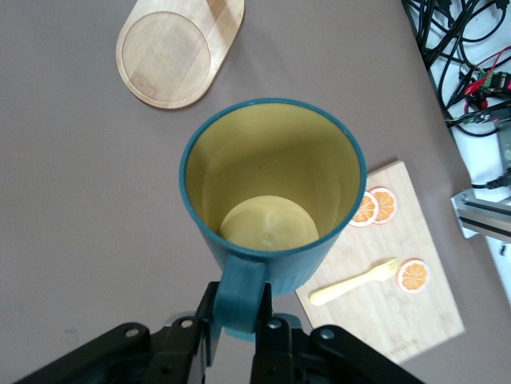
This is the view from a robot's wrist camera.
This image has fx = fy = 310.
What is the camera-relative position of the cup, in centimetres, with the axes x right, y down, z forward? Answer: (1.1, -1.4, 20.7)
